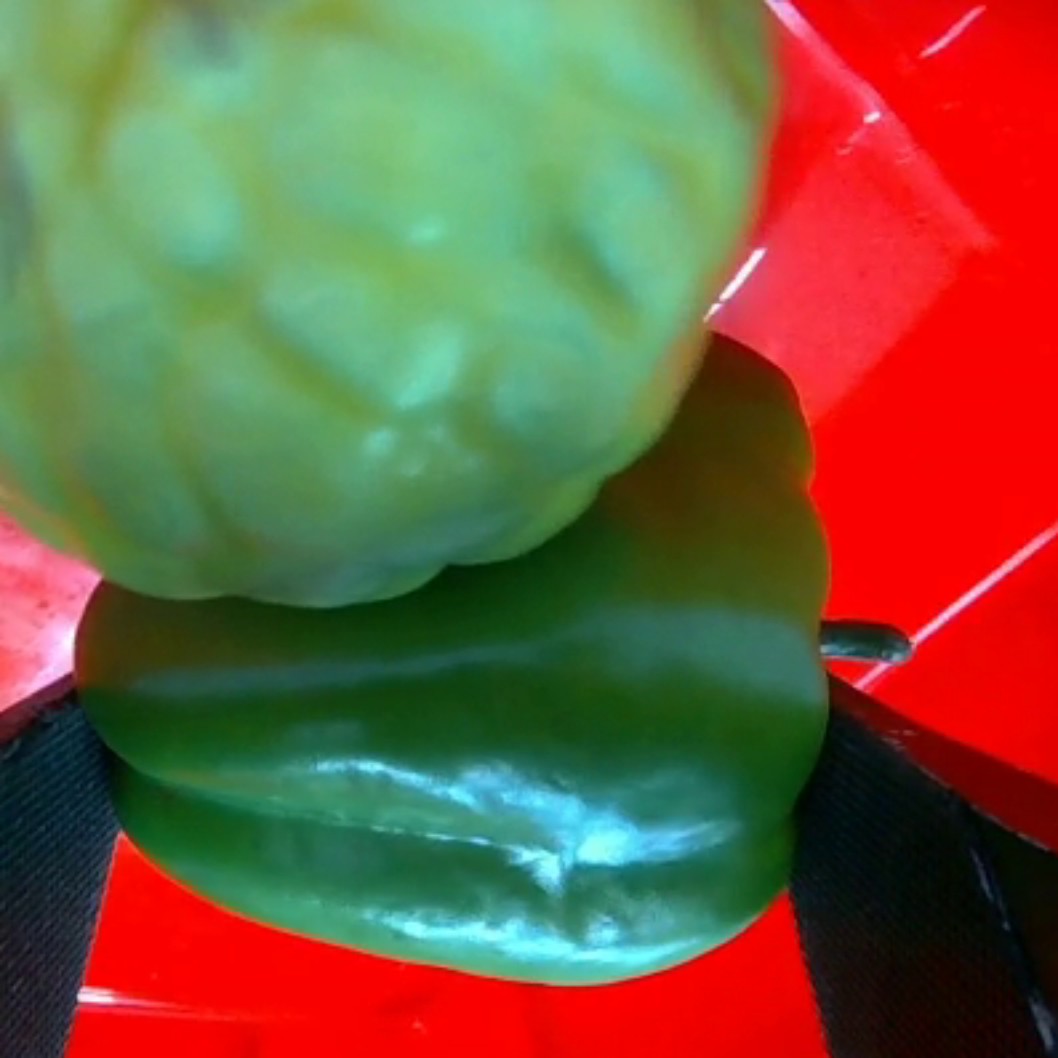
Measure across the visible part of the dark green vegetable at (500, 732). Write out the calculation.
Physical span: about 7.9 cm
Edges: (162, 869), (824, 601)
Span in the image = sqrt((824 - 162)^2 + (869 - 601)^2) = 714 px
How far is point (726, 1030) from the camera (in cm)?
23.7
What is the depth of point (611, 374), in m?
0.079
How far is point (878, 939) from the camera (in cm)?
10.7
